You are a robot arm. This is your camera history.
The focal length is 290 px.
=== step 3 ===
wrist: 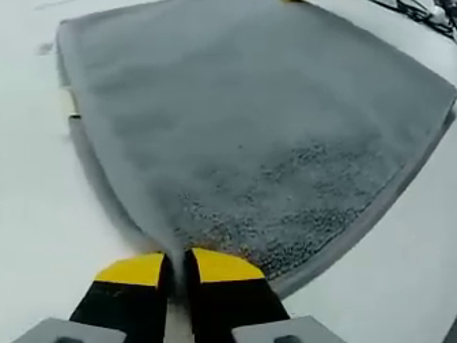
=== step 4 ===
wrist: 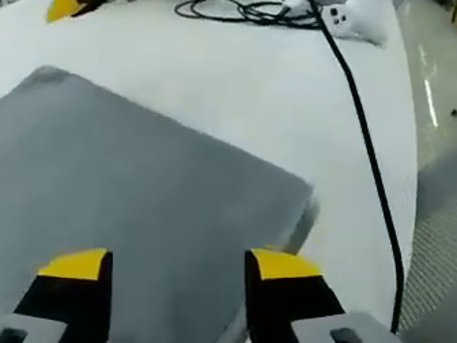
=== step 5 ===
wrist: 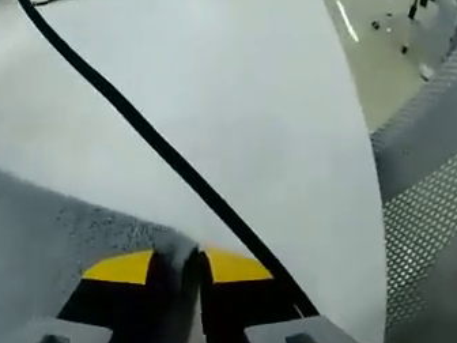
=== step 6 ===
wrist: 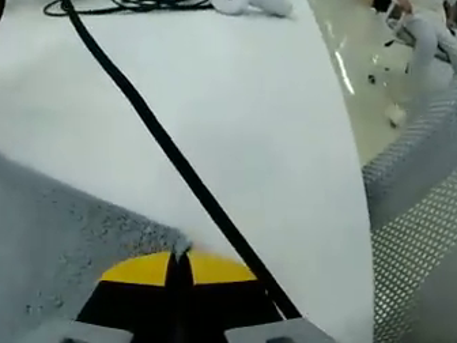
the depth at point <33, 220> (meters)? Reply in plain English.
Roughly 0.134 meters from the viewpoint.
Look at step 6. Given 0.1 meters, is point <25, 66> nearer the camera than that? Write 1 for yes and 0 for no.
0
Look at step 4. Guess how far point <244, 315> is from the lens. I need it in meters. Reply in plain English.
That's 0.158 meters.
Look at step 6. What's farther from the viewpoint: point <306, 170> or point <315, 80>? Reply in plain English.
Point <315, 80> is the more distant one.
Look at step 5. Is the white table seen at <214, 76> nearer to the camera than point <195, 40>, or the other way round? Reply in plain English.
The white table seen at <214, 76>, it seems.
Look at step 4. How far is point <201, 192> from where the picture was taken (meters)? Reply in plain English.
Point <201, 192> sits about 0.218 meters away.
